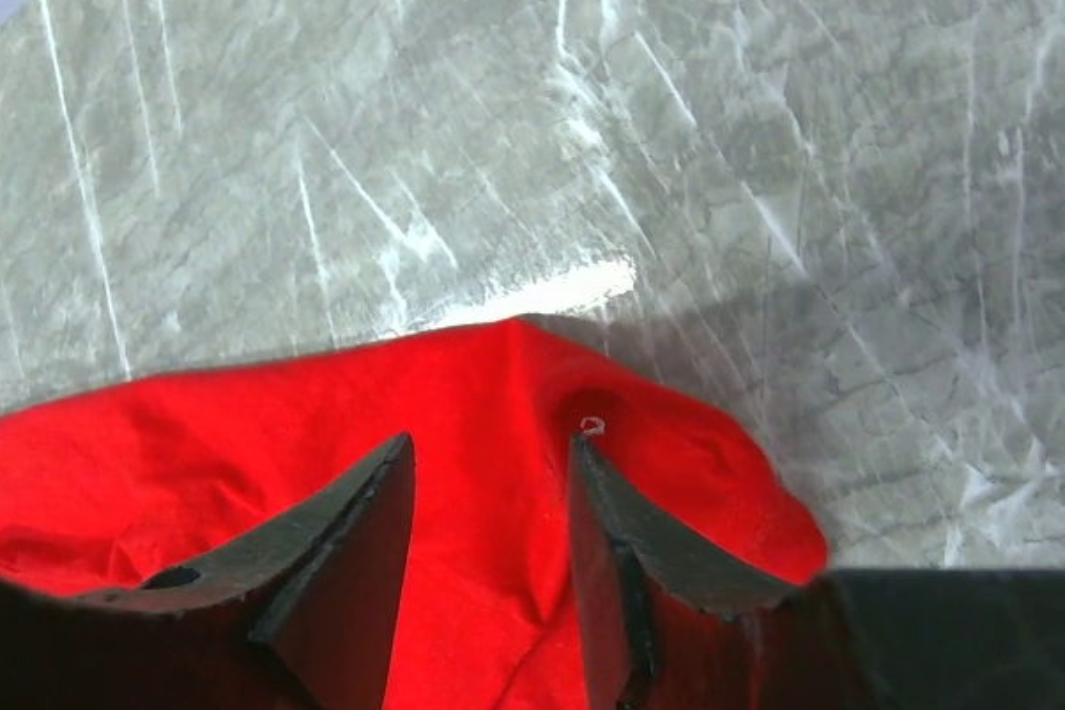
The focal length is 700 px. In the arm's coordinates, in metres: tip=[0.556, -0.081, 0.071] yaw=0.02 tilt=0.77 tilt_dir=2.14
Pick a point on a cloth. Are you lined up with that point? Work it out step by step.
Cloth: pixel (96, 489)
Spot straight below the gripper: (549, 413)
Gap right in the image ≈ -0.217 m
Gap up in the image ≈ -0.069 m
Image right, in the arm's axes = (cos(yaw), sin(yaw)) = (cos(0.02), sin(0.02)) = (1.000, 0.020)
Image up, in the arm's axes = (-sin(yaw), cos(yaw)) = (-0.020, 1.000)
Move = gap right × image right + gap up × image up = -0.217 × (1.000, 0.020) + (-0.069) × (-0.020, 1.000) = (-0.216, -0.073) m
Target = tip + move = (0.556, -0.081) + (-0.216, -0.073) = (0.340, -0.154) m
Length of the move = √((-0.216)² + (-0.073)²) = 0.228 m
Lined up (within 0.02 m)? 0.228 ≥ 0.02, so no
